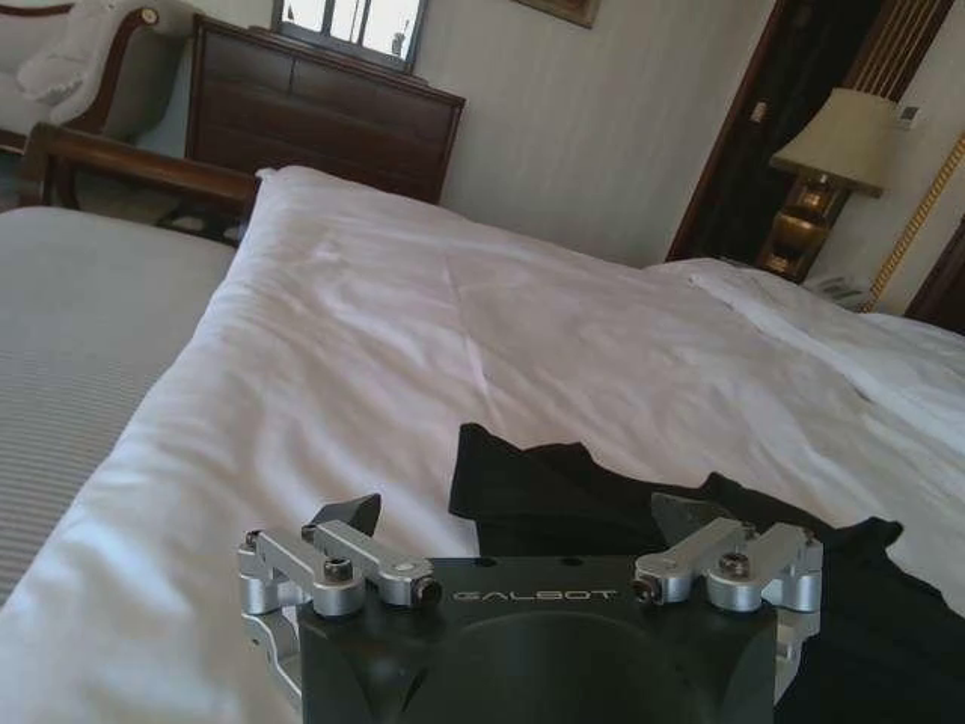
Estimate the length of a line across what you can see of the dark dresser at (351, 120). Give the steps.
True span ≈ 113.1 cm
Edges: (192, 87), (452, 142)
Apparent span = sqrt((452 - 192)^2 + (142 - 87)^2) = 266 px
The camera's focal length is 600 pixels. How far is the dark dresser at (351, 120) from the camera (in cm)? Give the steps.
Distance from the camera = focal length * true span / apparent span = 600 * 113.1 / 266 = 255.1 cm
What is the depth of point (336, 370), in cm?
59.1
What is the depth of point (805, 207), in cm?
239.1
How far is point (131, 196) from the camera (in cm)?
271.5
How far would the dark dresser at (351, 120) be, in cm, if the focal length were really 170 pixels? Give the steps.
Distance from the camera = focal length * true span / apparent span = 170 * 113.1 / 266 = 72.3 cm
